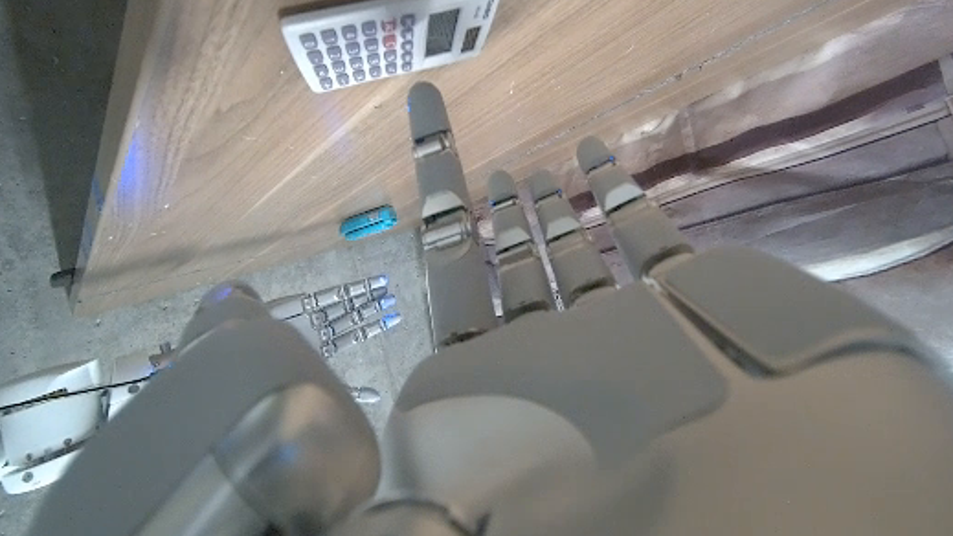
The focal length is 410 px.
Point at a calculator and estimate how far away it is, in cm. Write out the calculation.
Position in the image: (362, 43)
Edge pixels: (292, 56), (492, 16)
Size in the image = √((492 − 292)² + (56 − 16)²) = 204 px
Real size ≈ 8.5 cm
Depth = focal length × real size / size in the image = 410 × 8.5 / 204 = 17.1 cm
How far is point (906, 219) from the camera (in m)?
0.544
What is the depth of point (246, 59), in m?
0.167
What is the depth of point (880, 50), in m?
0.563
